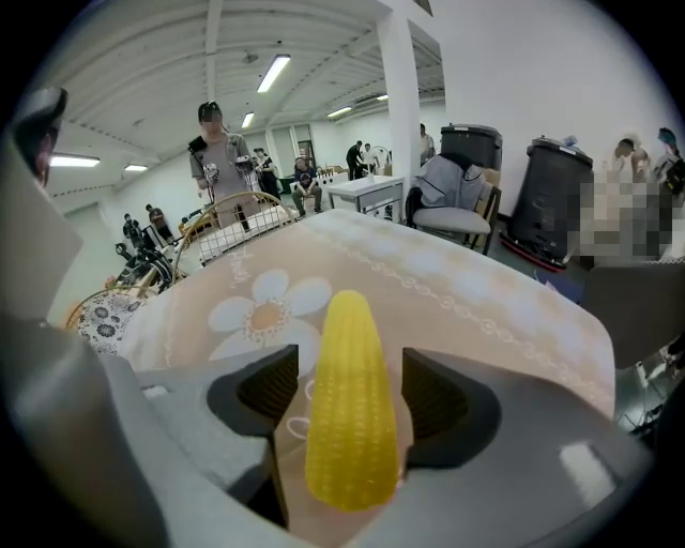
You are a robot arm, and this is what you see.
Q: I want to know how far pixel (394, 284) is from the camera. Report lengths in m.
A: 0.198 meters from the camera.
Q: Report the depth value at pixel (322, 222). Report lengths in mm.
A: About 388 millimeters.
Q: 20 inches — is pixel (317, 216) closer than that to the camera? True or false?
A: true
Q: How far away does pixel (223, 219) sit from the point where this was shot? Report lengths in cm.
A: I'd estimate 122.5 centimeters.
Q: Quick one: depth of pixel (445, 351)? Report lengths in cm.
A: 12.2 centimeters from the camera.
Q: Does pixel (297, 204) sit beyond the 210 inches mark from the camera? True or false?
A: false
